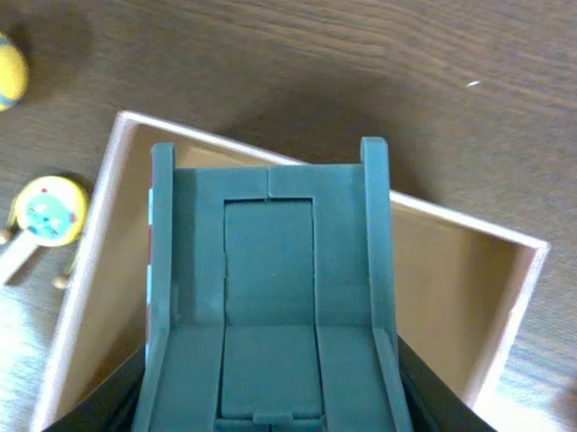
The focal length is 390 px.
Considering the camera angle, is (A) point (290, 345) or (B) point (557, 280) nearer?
(A) point (290, 345)

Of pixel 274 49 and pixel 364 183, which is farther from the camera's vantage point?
pixel 274 49

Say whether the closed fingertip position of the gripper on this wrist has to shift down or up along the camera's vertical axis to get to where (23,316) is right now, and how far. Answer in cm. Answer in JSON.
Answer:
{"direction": "down", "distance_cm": 4.2}

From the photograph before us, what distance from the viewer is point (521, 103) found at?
0.854 ft

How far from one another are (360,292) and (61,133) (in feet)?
0.907

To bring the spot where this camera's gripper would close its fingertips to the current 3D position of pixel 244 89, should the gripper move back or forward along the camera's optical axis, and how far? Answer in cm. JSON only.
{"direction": "forward", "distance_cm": 17.2}

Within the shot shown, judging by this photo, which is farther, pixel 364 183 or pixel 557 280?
pixel 557 280

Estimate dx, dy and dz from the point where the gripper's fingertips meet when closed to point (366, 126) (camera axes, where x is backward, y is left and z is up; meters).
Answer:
(-0.170, -0.059, 0.094)

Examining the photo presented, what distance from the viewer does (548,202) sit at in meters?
0.262

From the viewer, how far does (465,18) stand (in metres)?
0.259

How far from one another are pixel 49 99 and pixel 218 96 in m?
0.126

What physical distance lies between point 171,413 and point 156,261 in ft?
0.086

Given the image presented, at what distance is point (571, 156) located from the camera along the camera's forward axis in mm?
261

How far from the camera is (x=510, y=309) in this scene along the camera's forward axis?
0.873 ft

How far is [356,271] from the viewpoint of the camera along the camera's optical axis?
7.5cm

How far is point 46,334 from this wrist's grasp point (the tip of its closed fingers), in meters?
0.260

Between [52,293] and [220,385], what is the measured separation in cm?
27.1

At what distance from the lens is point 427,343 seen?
0.269 metres

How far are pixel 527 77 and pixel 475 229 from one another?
0.337 ft

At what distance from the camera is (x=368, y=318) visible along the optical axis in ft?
0.246

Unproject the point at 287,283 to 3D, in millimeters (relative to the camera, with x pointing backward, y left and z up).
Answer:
(-75, 0, -13)

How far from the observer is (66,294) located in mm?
277

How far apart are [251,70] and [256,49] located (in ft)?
0.047

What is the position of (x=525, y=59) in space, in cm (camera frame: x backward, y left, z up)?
(-25.9, -15.1, 10.0)

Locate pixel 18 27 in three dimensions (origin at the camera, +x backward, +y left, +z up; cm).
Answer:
(-27.0, 19.9, 14.0)
